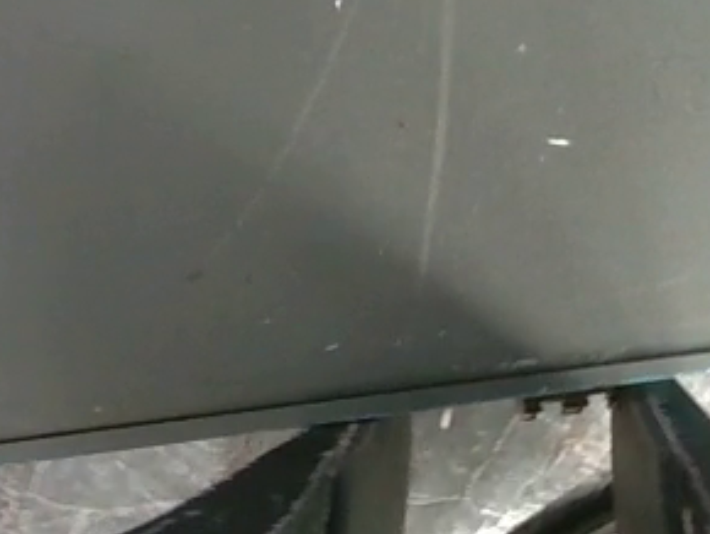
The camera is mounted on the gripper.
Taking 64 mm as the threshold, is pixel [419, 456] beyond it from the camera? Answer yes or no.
Yes.
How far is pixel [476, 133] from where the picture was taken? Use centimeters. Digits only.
10.7
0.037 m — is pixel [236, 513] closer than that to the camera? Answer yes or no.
No.
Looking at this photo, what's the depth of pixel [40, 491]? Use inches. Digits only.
6.3
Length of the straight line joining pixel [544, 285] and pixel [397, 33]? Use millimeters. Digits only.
33
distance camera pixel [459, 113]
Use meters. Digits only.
0.107
